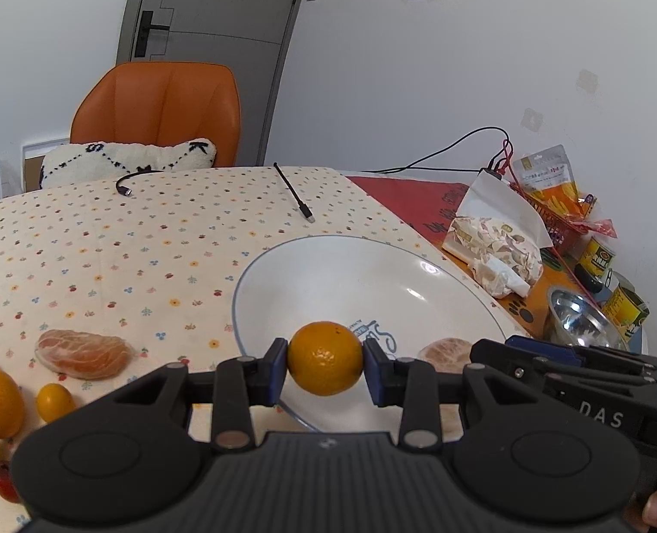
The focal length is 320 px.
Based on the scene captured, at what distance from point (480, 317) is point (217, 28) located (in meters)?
1.650

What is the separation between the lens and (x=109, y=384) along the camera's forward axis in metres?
0.153

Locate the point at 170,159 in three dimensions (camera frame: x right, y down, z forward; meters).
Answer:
(-0.368, -0.250, 0.654)

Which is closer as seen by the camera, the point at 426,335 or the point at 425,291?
the point at 426,335

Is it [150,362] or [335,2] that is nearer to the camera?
[150,362]

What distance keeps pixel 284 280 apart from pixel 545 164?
2.260 ft

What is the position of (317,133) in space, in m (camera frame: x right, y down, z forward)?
(-0.049, -0.602, 1.360)

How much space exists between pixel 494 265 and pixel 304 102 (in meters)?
1.355

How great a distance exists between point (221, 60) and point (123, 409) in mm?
1695

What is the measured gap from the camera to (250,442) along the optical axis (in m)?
0.060

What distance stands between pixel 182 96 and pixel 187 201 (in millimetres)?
532

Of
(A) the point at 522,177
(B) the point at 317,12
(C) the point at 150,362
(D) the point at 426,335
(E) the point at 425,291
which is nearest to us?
(C) the point at 150,362

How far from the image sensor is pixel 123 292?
216mm

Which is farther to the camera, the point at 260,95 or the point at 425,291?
the point at 260,95

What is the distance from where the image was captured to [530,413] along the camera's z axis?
2.35 inches

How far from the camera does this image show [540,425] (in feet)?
0.179

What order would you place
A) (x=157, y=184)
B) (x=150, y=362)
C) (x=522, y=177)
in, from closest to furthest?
(x=150, y=362) < (x=157, y=184) < (x=522, y=177)

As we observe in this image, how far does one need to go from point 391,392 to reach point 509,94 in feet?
2.945

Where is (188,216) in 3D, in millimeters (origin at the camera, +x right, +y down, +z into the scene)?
(-156, -56, 331)

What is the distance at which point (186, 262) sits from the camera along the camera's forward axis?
265mm

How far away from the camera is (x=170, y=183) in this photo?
386mm

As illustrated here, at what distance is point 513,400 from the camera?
76 millimetres

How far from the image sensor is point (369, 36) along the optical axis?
39.50 inches
